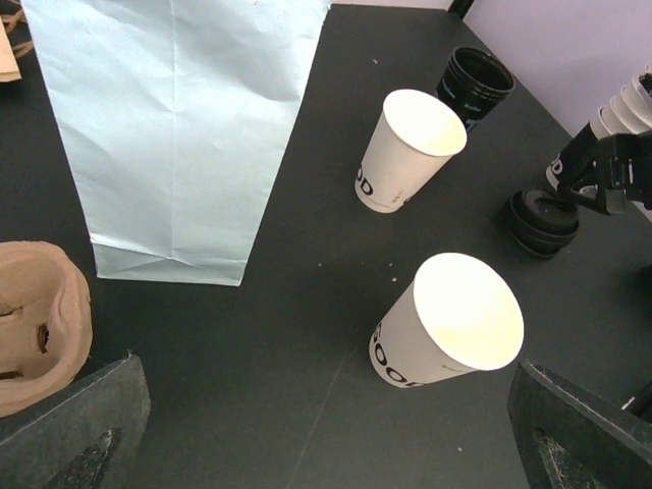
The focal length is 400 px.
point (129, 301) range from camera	12.5 in
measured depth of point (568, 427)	2.8 in
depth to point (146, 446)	10.7 in
